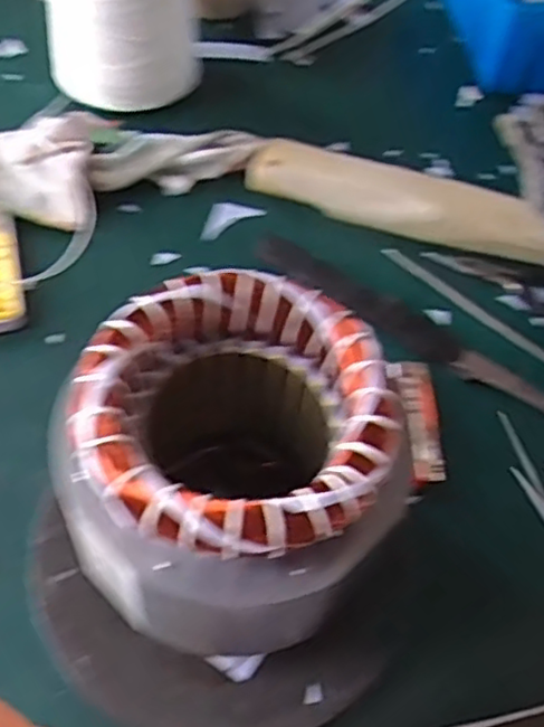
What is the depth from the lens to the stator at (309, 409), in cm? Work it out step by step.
Edges: (230, 268), (230, 656)
Physical size across the line of sight ≈ 18.3 cm
Apparent size = 656 - 268 = 388 px
Focal length ≈ 750 px
Distance = focal length · physical size / apparent size = 750 · 18.3 / 388 = 35.4 cm
